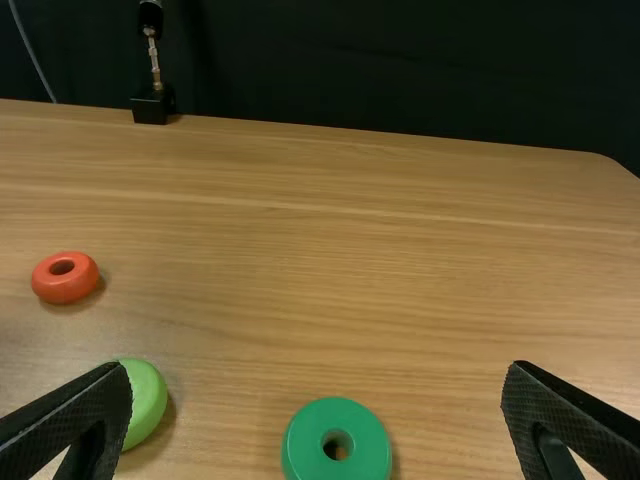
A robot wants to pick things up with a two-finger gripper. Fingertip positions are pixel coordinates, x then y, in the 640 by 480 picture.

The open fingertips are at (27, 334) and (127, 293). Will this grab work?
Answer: No

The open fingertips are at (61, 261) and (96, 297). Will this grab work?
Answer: Yes

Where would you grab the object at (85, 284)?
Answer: [[18, 301], [113, 268]]

